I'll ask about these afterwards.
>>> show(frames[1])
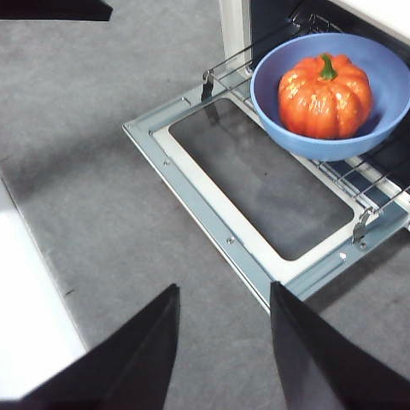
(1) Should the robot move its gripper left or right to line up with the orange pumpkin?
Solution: right
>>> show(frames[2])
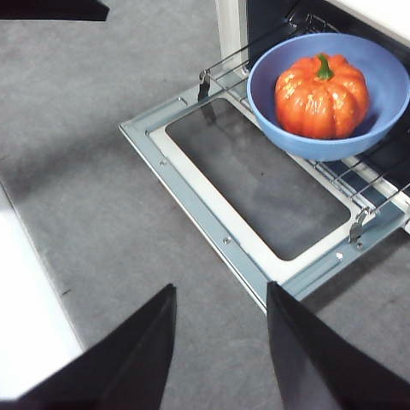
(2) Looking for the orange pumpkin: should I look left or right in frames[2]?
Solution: right
